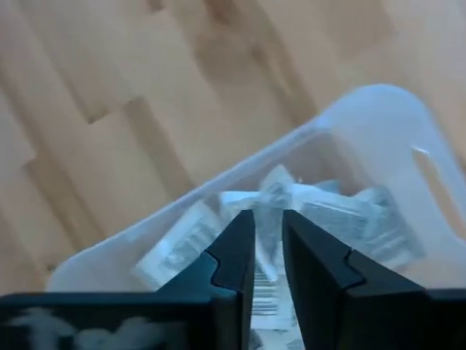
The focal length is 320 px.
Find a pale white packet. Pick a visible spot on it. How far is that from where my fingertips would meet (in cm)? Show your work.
Where the fingertips would meet: at (275, 227), depth ≈ 10.9 cm
Pale white packet: at (195, 229), depth ≈ 20.6 cm
Ahead = object depth - fingertip depth = 20.6 - 10.9 = 9.7 cm
Right of the fingertips ≈ -4.3 cm
Down from the fingertips ≈ 1.8 cm
Straight-line distance = sqrt(ahead^2 + right^2 + down^2) = sqrt(9.7^2 + (-4.3)^2 + 1.8^2) = 10.8 cm
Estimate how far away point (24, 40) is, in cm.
22.2
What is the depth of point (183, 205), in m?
0.22
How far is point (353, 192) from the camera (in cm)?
22.1
